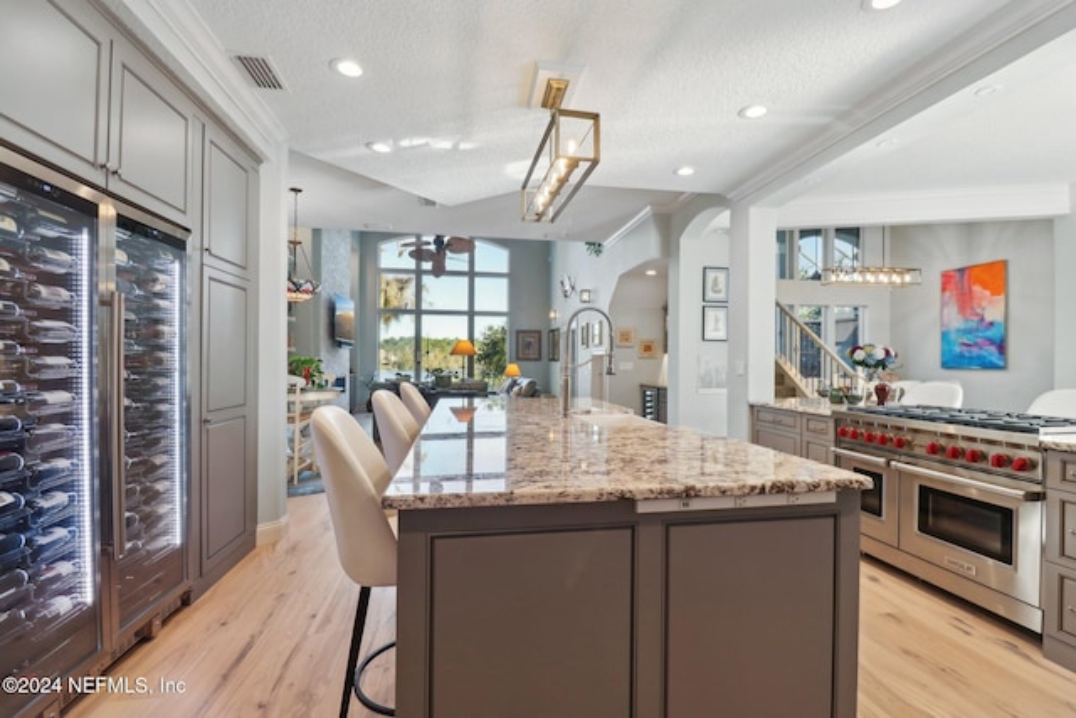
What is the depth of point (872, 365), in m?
3.447
